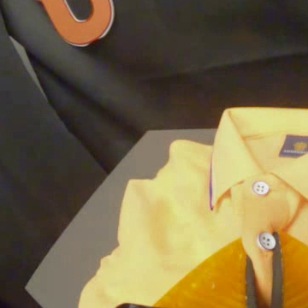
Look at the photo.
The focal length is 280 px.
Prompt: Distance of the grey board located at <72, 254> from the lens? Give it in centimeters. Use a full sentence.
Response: The grey board located at <72, 254> sits 28 cm from the camera.

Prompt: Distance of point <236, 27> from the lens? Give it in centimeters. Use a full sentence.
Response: Point <236, 27> sits 46 cm from the camera.

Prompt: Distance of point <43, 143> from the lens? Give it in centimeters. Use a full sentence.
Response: Point <43, 143> sits 97 cm from the camera.

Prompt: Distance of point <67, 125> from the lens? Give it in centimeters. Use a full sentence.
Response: Point <67, 125> sits 102 cm from the camera.

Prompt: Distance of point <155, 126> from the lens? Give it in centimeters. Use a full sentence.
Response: Point <155, 126> sits 82 cm from the camera.

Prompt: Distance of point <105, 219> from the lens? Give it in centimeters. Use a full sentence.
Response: Point <105, 219> sits 29 cm from the camera.

